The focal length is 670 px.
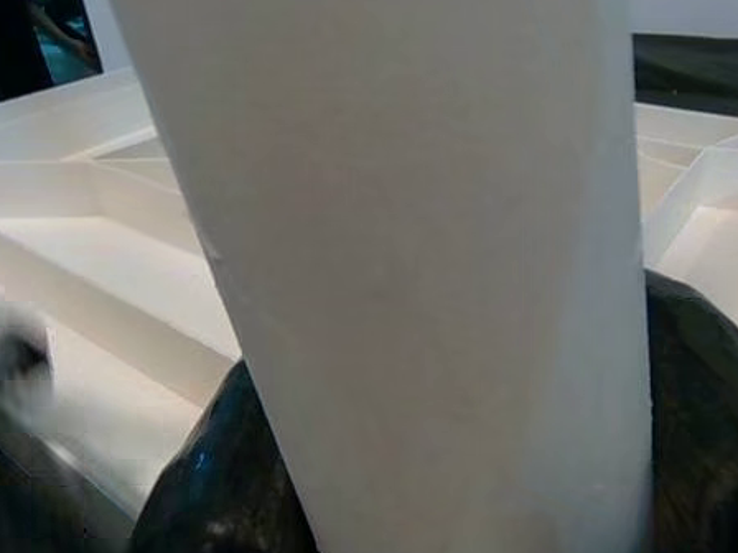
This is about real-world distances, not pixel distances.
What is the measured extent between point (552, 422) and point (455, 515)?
0.012 metres

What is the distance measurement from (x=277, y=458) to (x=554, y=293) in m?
0.029

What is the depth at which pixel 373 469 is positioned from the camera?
5.8 centimetres

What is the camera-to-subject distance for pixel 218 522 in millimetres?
57

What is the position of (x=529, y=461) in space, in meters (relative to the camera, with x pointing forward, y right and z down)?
(0.056, 0.014, 0.015)

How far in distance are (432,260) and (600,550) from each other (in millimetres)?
32

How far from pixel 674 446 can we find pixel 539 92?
0.035 m

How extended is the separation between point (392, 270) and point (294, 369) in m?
0.013

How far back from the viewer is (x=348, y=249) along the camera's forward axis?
53 millimetres

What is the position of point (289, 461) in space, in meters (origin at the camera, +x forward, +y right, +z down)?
(0.062, -0.007, 0.017)

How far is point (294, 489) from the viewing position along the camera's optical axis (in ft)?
0.208

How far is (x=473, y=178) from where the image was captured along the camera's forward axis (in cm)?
5.1

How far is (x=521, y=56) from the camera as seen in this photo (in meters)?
0.050

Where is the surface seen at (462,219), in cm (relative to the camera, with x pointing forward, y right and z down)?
(5.1, 0.7, -0.4)

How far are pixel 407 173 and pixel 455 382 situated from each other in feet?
0.057

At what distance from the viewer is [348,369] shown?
0.181 feet

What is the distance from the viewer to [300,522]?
0.063 meters

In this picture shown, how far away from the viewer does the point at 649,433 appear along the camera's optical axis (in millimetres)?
63
